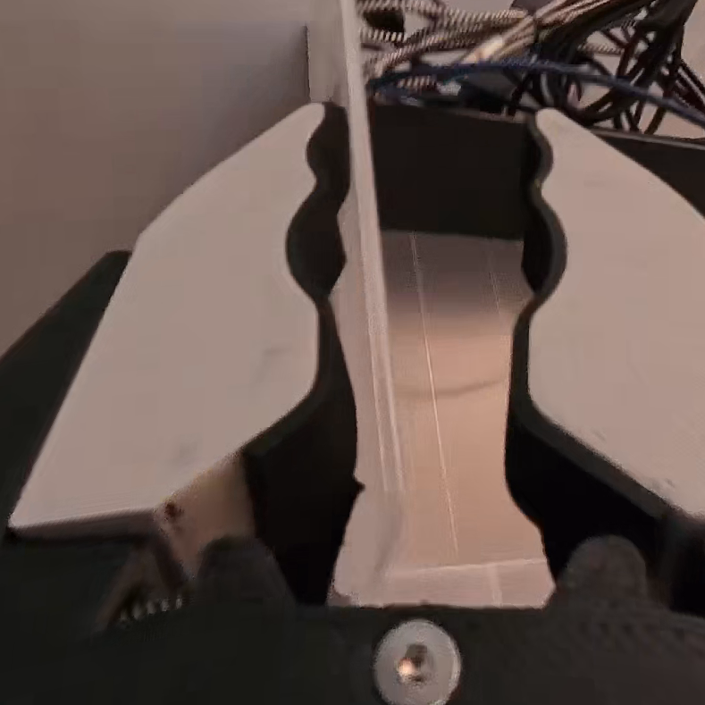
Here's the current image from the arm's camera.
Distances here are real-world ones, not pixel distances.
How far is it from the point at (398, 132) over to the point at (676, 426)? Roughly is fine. 19 cm.
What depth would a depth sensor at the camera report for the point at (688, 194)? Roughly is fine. 29 cm.
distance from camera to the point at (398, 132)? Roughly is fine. 24 cm.
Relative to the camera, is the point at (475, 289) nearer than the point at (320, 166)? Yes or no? No.
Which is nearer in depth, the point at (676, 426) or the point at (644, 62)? The point at (676, 426).
